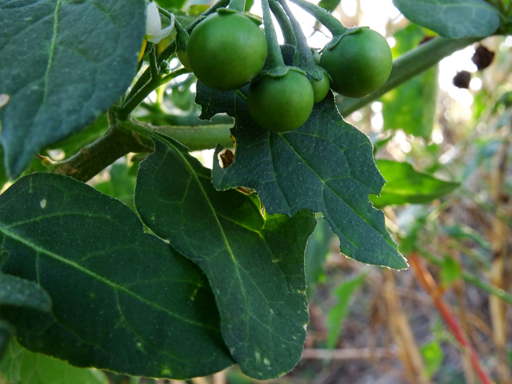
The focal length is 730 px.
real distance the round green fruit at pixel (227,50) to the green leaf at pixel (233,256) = 26 millimetres
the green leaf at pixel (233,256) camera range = 89 millimetres
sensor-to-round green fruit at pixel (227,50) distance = 77 millimetres
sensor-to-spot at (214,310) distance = 85 millimetres
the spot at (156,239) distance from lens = 86 millimetres
